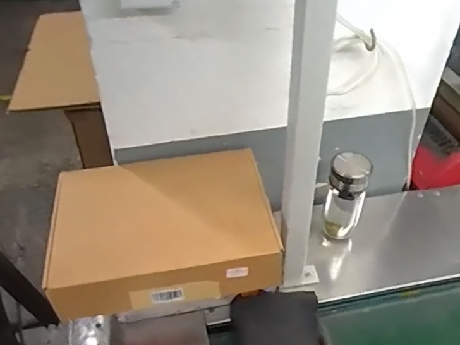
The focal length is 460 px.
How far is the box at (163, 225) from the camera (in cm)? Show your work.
Edge pixels: (42, 278), (283, 246)
Real span ≈ 41.8 cm
Span in pixels = √((283 - 42)² + (278 - 246)²) = 243 px
Depth = focal length · real span / span in pixels = 460 · 41.8 / 243 = 79.1 cm
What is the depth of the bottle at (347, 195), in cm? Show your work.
Edge pixels: (354, 152), (339, 240)
Real span ≈ 18.1 cm
Span in pixels = √((354 - 339)² + (240 - 152)²) = 89 px
Depth = focal length · real span / span in pixels = 460 · 18.1 / 89 = 93.6 cm
